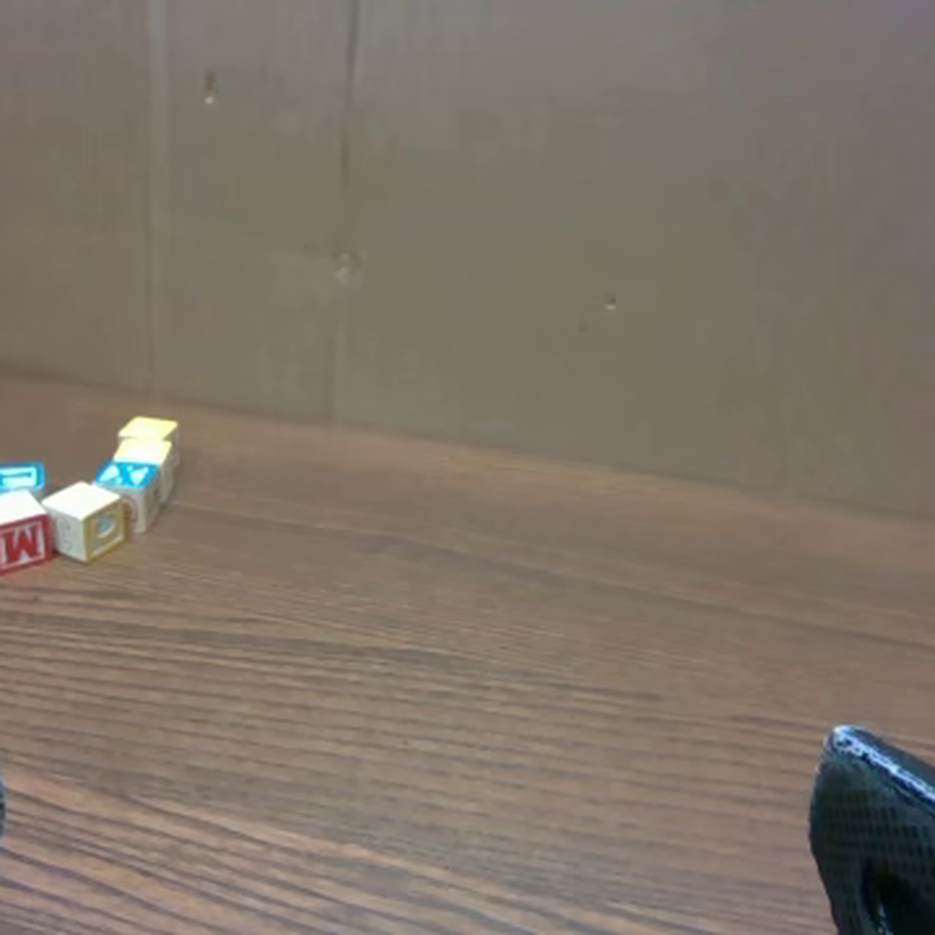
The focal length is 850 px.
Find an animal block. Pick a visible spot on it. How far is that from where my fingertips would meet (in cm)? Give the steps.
Where the fingertips would meet: at (398, 773), depth ≈ 9.5 cm
Animal block: at (6, 518), depth ≈ 43.0 cm
Forward = object depth - fingertip depth = 43.0 - 9.5 = 33.5 cm
Right of the fingertips ≈ -20.2 cm
Down from the fingertips ≈ -0.7 cm
Total distance = √(forward² + right² + down²) = √(33.5² + (-20.2)² + (-0.7)²) = 39.1 cm
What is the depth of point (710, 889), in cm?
29.9
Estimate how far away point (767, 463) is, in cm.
59.6
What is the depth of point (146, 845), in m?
0.298
